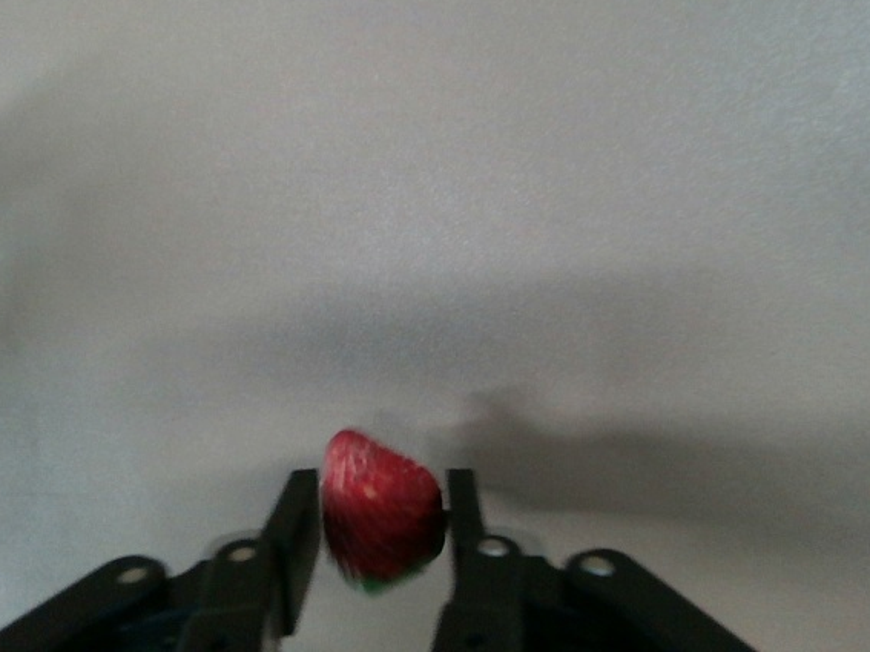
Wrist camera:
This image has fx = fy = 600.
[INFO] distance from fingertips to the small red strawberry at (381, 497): 2.5 cm.
